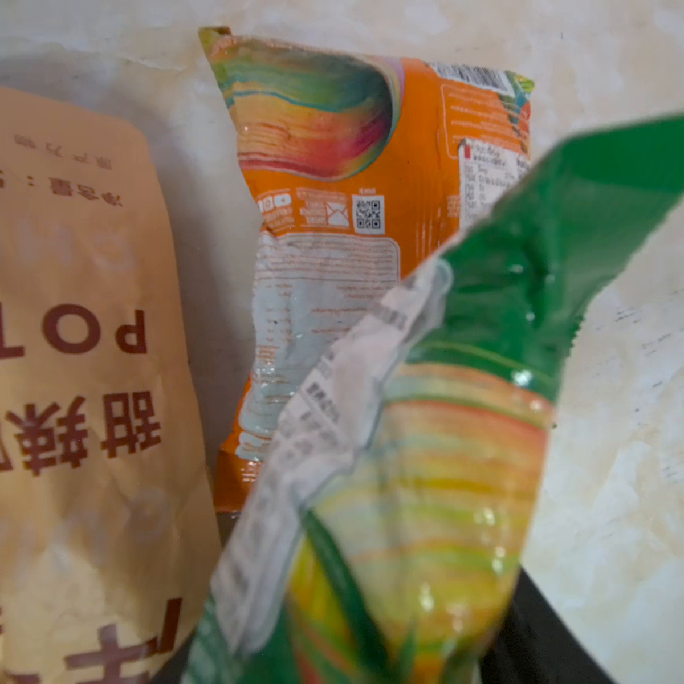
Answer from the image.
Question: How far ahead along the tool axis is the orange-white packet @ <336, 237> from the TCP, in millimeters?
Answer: Approx. 63mm.

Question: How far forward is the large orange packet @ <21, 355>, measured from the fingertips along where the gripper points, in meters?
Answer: Approximately 0.018m.

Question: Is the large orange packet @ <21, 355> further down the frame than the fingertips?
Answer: No.

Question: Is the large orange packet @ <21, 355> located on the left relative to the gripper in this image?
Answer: Yes.

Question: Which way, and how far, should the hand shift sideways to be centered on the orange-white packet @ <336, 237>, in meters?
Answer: 0.011m left to line up with the orange-white packet @ <336, 237>.

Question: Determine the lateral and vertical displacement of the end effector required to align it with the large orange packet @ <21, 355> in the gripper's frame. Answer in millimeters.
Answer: Aligning the claw with the large orange packet @ <21, 355> in the gripper frame takes 83mm left and 40mm up.

